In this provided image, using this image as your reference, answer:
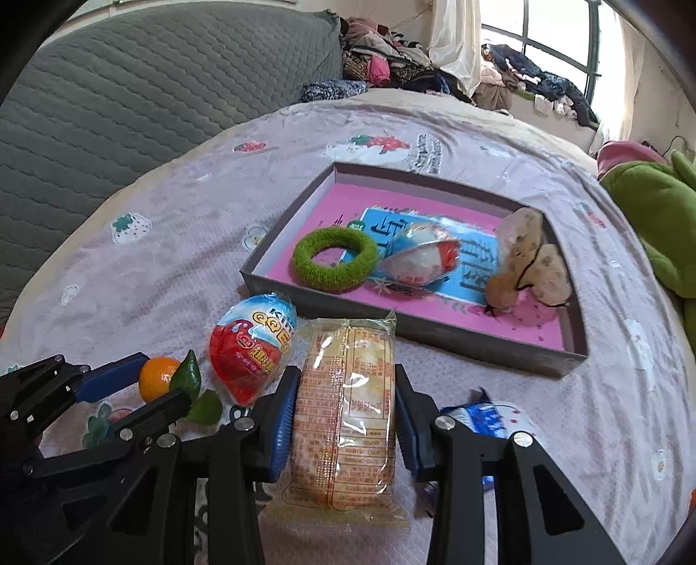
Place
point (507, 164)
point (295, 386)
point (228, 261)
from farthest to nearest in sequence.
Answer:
point (507, 164) → point (228, 261) → point (295, 386)

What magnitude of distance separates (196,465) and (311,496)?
1.66 inches

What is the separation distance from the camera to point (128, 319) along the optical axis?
20.2 centimetres

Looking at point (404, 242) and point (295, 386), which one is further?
point (404, 242)

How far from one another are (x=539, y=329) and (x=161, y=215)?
19.34 inches

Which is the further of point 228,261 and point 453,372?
point 228,261

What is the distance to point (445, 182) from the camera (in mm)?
305

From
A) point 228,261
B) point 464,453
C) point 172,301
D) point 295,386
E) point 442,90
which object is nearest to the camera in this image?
point 464,453

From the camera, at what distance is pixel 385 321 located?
12.1 cm

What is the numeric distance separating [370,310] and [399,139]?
0.449 meters

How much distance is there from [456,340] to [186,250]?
281 mm

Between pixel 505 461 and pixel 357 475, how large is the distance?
0.165 ft

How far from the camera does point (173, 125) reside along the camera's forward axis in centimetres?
49.1

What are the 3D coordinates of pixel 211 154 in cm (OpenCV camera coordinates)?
(-28.8, -32.1, 45.4)

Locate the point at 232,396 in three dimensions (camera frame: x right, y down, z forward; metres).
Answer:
(-0.073, 0.059, 0.153)

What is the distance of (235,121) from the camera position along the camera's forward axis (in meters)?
0.684

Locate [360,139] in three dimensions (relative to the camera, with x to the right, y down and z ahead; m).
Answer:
(0.030, -0.325, 0.455)

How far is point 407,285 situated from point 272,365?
133mm

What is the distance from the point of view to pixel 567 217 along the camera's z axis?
31.7 centimetres

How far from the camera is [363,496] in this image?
7.6 cm

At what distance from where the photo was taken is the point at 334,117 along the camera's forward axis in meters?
0.560

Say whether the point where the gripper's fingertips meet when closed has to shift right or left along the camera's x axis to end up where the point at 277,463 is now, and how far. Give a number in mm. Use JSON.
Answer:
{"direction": "left", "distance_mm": 22}

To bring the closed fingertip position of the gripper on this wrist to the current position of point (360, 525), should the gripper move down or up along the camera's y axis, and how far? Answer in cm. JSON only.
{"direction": "down", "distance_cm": 5.0}

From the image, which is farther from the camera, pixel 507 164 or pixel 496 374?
pixel 507 164

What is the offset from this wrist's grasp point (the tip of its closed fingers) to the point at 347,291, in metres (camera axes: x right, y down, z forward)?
(0.001, -0.047, 0.097)

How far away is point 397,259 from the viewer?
19.9 centimetres

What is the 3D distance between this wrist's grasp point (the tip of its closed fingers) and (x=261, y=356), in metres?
0.054
